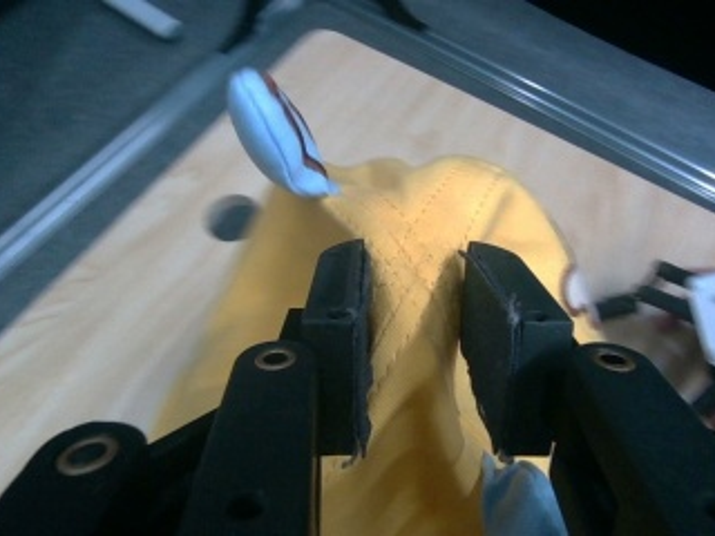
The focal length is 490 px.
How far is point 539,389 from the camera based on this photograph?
0.258 ft

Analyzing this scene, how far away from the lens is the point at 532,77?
54.42 inches

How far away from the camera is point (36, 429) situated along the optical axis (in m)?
0.368

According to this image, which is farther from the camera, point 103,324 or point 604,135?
point 604,135

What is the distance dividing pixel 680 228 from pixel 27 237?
4.169 feet

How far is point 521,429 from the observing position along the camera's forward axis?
0.081 meters

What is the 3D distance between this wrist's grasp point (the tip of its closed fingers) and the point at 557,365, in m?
0.042

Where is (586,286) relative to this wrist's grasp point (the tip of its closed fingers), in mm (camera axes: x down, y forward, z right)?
(9, 291, 181)

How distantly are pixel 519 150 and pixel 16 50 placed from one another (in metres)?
1.556

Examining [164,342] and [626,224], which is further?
[626,224]

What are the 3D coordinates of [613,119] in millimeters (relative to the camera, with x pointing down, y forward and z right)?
(-407, 1303, 701)

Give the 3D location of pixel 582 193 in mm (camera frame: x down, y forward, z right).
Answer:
(-70, 445, 209)

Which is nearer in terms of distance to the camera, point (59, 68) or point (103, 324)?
point (103, 324)

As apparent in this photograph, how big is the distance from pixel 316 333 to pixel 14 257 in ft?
4.248

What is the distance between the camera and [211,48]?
4.606 feet

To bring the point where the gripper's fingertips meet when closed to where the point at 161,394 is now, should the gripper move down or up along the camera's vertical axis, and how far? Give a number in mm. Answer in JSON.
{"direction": "down", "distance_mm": 90}

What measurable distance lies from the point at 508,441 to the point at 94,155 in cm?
138.7

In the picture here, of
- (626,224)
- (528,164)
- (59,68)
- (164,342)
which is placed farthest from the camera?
(59,68)

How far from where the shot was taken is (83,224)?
3.795 ft

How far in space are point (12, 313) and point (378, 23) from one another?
4.075 ft

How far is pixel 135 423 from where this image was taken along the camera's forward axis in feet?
1.207

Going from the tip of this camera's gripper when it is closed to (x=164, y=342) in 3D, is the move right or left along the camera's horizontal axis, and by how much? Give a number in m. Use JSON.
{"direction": "left", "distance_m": 0.168}

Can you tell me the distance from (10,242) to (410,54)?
1.145 m

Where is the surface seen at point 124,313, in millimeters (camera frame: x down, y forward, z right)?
(38, 405, -193)

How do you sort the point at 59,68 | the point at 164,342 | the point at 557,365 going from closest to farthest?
the point at 557,365 < the point at 164,342 < the point at 59,68

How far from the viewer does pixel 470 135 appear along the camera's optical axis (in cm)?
47.7

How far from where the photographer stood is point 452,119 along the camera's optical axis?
48.6 centimetres
